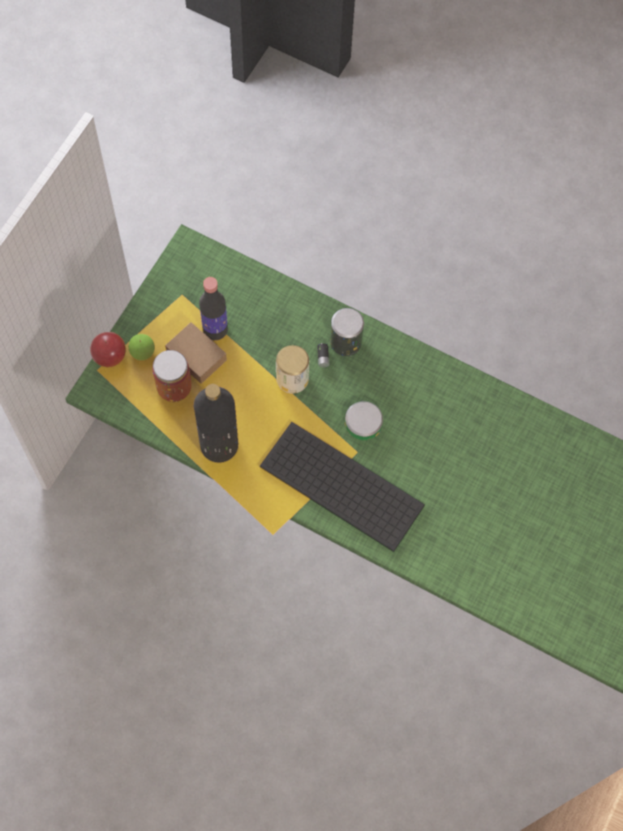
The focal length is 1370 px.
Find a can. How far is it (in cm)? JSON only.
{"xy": [292, 369], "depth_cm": 306.2}
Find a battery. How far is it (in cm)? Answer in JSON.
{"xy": [323, 355], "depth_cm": 317.0}
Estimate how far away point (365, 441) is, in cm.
311.9
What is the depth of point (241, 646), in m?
3.871
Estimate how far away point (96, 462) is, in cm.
407.0
